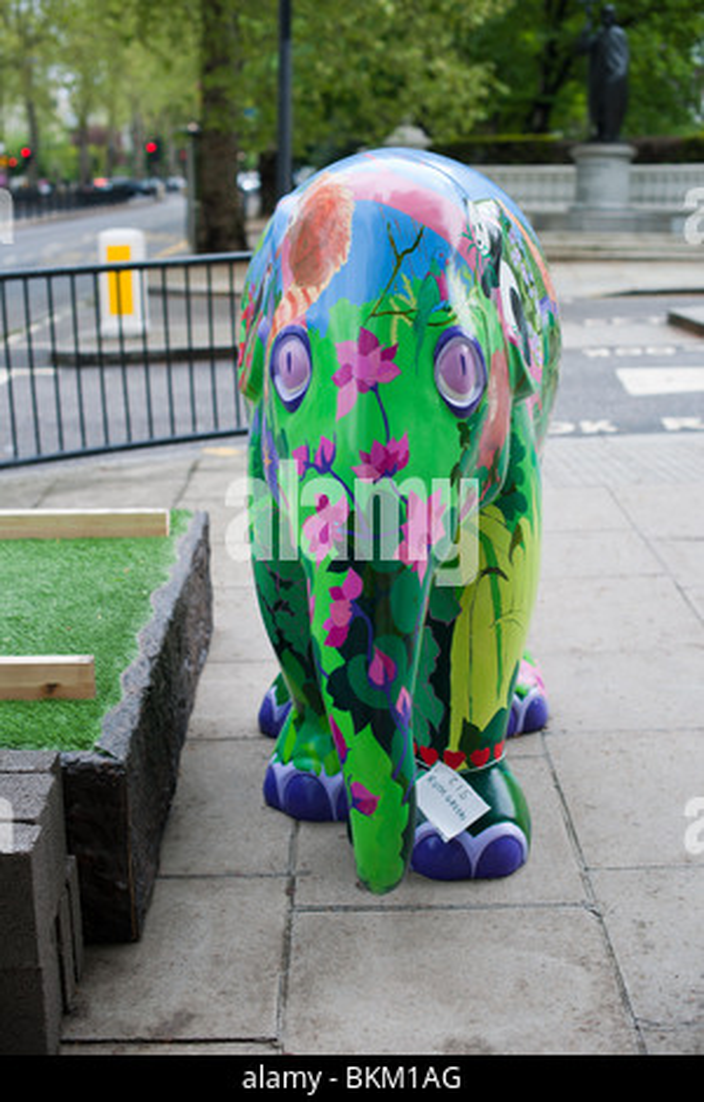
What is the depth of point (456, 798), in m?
3.36
